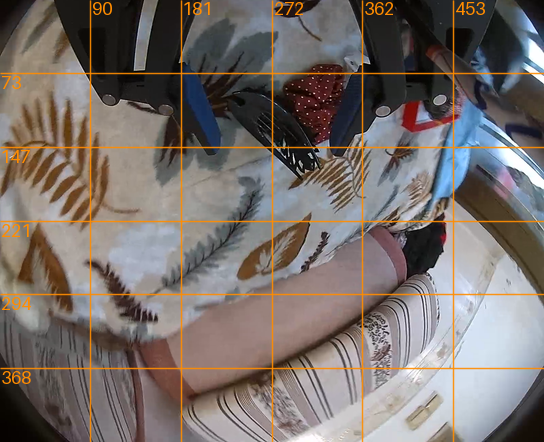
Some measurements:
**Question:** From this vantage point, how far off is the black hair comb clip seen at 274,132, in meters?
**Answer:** around 0.191 metres

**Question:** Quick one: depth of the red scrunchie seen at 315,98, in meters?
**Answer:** around 0.187 metres

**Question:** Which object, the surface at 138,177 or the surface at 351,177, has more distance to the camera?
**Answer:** the surface at 351,177

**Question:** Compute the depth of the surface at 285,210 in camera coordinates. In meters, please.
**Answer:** around 0.305 metres

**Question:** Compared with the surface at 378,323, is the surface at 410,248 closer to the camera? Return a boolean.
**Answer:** false

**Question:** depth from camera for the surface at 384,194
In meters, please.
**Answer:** around 0.439 metres

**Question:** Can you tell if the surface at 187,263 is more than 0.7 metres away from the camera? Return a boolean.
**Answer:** false

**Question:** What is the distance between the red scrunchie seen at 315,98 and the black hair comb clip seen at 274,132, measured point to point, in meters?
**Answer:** around 0.056 metres

